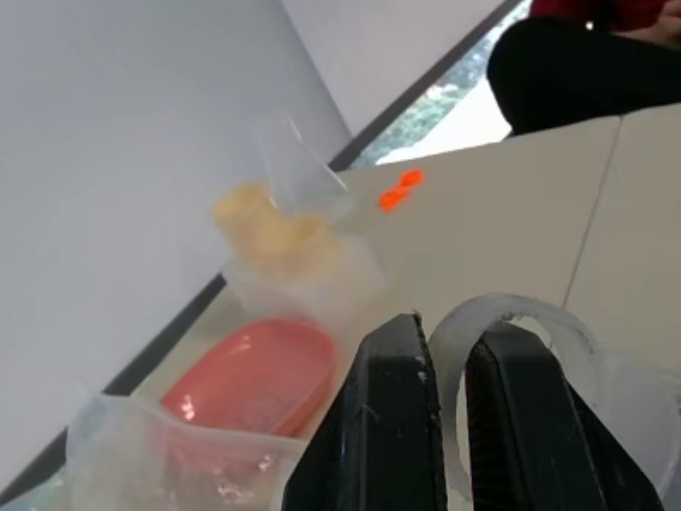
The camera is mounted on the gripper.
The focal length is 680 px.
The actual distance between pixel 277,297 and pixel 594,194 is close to 27.3 centimetres.
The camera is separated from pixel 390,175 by 75.4 centimetres.
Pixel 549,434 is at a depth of 6.7 centimetres.
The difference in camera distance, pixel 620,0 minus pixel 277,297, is 50.8 centimetres.
